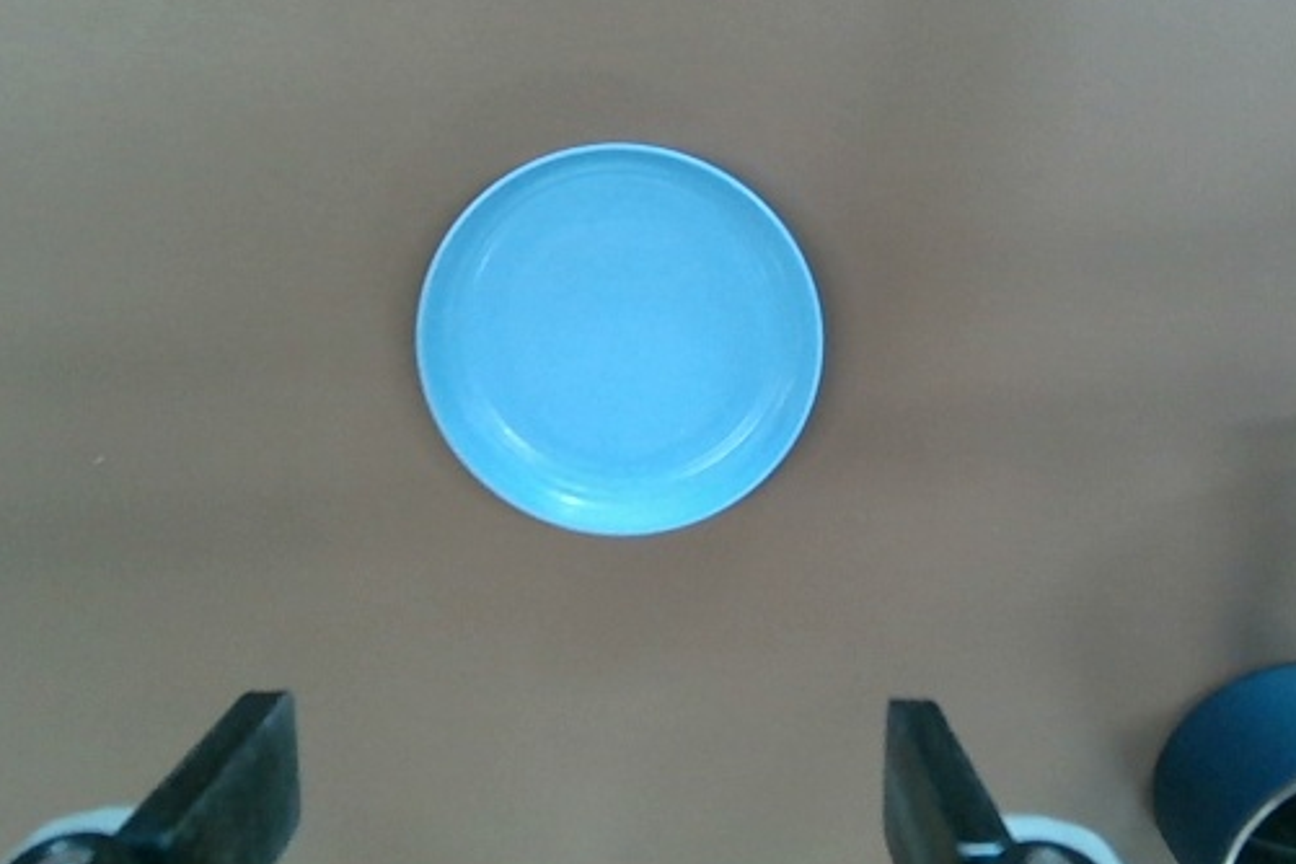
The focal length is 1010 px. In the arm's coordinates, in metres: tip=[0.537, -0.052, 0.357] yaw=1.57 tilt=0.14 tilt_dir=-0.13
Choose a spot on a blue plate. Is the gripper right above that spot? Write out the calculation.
Blue plate: at (622, 303)
Where the gripper would land: (648, 305)
Error right in the image ≈ -0.013 m
Error up in the image ≈ 0.001 m
Image right, in the arm's axes = (cos(yaw), sin(yaw)) = (cos(1.57), sin(1.57)) = (0.001, 1.000)
Image up, in the arm's axes = (-sin(yaw), cos(yaw)) = (-1.000, 0.001)
Move = error right * image right + error up * image up = -0.013 * (0.001, 1.000) + 0.001 * (-1.000, 0.001) = (-0.001, -0.013) m
Goal = tip + move = (0.537, -0.052) + (-0.001, -0.013) = (0.536, -0.065) m
Distance to move = sqrt((-0.001)^2 + (-0.013)^2) = 0.013 m
Lined up (within 0.02 m)? 0.013 < 0.02, so yes
